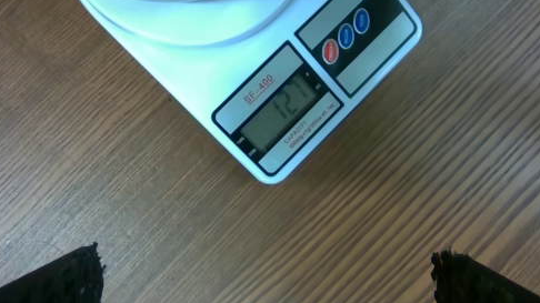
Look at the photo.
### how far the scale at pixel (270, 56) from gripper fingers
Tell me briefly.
Close to 15.3 centimeters.

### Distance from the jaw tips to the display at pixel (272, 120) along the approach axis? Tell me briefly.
The display at pixel (272, 120): 13.8 centimeters.

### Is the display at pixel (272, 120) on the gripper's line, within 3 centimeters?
Yes.

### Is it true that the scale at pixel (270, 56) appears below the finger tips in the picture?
No.

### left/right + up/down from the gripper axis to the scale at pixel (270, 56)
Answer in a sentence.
You'd move 0.4 centimeters left and 2.2 centimeters up.

